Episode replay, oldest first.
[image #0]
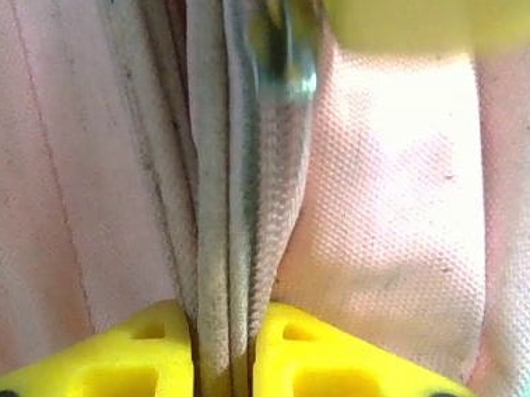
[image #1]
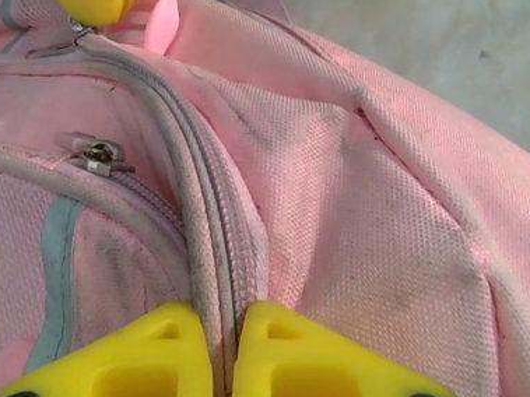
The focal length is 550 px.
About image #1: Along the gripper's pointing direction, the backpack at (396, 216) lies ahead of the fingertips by 2.7 cm.
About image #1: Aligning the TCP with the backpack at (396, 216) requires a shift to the right.
